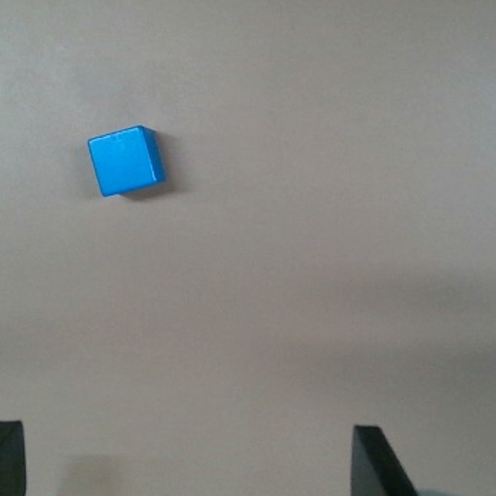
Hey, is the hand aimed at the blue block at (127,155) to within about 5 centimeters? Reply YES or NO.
NO.
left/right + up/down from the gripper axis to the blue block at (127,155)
Left by 7.3 centimeters, up by 9.1 centimeters.
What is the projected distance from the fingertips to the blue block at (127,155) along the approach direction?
31.4 centimeters.
